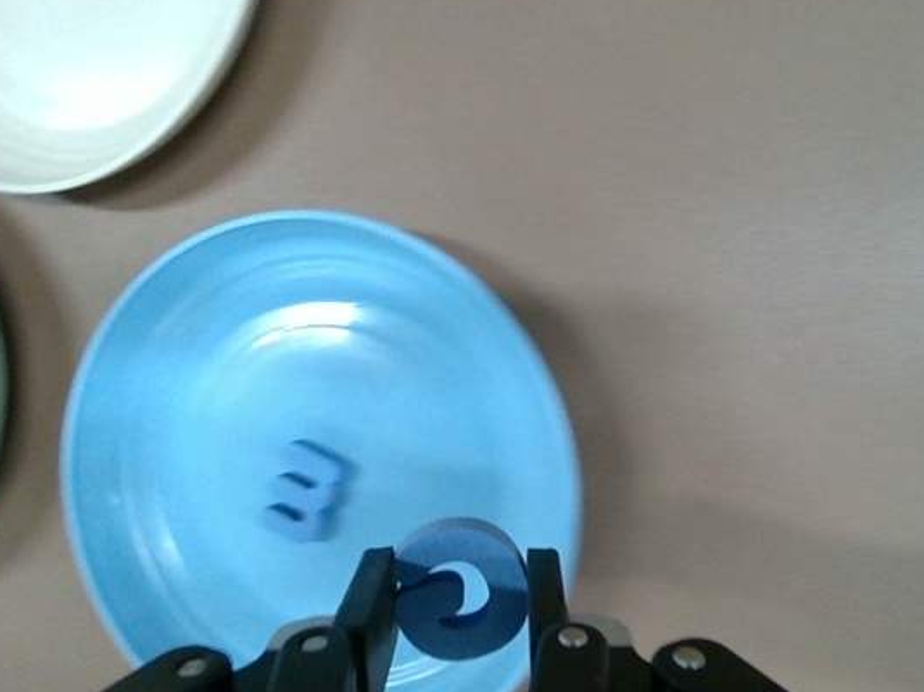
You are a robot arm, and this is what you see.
Not the length, the width: how wide is the round blue letter in cm? Just the number.

2.8

depth from camera for the round blue letter
(Unit: cm) Just the number.

14.3

